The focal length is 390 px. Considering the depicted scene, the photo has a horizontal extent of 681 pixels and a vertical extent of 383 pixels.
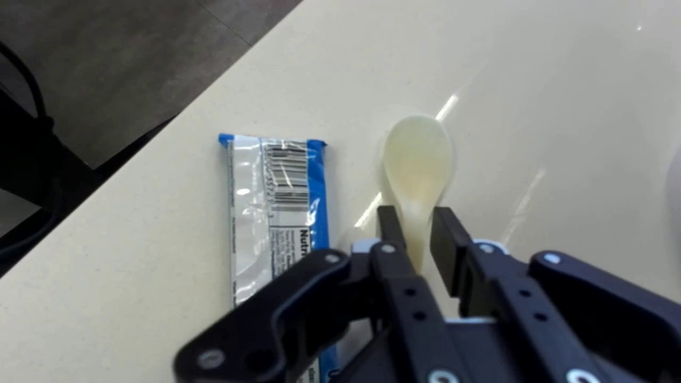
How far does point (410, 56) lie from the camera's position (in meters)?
0.224

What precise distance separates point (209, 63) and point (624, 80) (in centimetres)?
107.4

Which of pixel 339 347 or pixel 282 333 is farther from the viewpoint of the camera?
pixel 339 347

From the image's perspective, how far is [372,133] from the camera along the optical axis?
8.06 inches

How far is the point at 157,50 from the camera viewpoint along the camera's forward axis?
109.3 centimetres

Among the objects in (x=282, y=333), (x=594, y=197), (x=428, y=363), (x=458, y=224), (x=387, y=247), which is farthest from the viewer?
(x=594, y=197)

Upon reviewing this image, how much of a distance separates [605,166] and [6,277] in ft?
1.009

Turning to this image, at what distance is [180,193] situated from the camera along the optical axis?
0.572ft

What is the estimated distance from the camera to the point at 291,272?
113mm

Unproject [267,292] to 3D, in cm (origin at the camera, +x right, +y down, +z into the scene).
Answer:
(-2.0, 2.7, 10.4)

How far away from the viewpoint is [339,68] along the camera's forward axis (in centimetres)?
21.0

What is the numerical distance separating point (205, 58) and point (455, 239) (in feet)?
3.772

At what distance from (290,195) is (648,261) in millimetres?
214

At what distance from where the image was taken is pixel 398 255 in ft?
0.405

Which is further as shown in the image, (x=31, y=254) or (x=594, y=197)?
(x=594, y=197)

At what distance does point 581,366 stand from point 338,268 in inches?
2.49

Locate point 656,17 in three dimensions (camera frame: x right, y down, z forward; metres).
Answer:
(0.232, -0.131, 0.290)

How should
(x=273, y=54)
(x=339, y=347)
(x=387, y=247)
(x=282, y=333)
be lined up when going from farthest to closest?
(x=273, y=54), (x=339, y=347), (x=387, y=247), (x=282, y=333)

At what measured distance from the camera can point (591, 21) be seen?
27.1 cm

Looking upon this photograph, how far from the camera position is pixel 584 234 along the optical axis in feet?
0.728

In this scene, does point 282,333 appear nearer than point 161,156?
Yes

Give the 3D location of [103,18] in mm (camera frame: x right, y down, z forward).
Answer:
(-666, -484, 1084)

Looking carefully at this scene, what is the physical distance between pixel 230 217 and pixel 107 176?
0.830 meters
